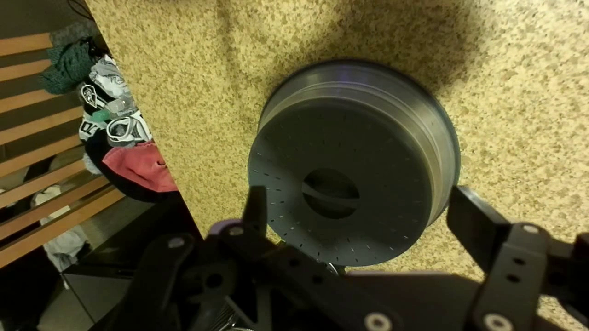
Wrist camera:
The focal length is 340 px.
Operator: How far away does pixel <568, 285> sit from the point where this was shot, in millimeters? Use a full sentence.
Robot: The camera is separated from pixel <568, 285> by 113 mm.
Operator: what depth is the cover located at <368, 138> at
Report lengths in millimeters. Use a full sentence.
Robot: The cover located at <368, 138> appears at a camera distance of 324 mm.
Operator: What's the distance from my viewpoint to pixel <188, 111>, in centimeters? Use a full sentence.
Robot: The range from the camera to pixel <188, 111> is 50.9 cm.
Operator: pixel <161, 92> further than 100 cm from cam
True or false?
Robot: False
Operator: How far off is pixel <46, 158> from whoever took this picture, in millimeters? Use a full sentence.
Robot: Along the camera's viewing axis, pixel <46, 158> is 839 mm out.
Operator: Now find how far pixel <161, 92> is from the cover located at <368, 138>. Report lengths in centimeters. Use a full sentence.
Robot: Pixel <161, 92> lies at a distance from the cover located at <368, 138> of about 34.2 cm.
